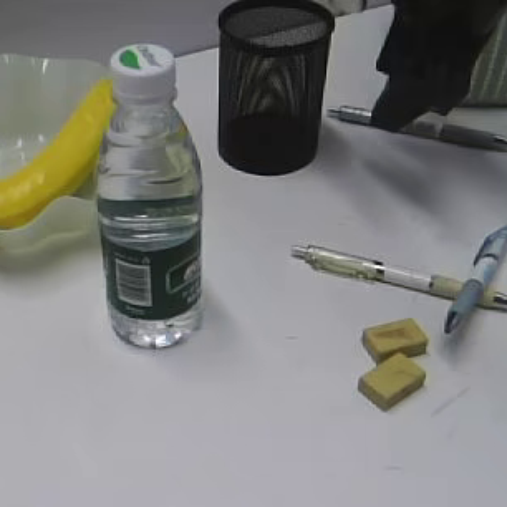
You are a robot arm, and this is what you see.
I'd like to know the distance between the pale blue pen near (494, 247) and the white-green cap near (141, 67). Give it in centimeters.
27
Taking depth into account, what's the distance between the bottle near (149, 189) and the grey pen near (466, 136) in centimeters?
33
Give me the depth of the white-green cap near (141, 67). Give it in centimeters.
38
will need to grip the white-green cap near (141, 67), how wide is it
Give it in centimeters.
3
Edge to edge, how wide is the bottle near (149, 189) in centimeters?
5
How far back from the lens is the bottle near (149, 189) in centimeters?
42
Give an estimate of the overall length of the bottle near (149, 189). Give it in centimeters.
17
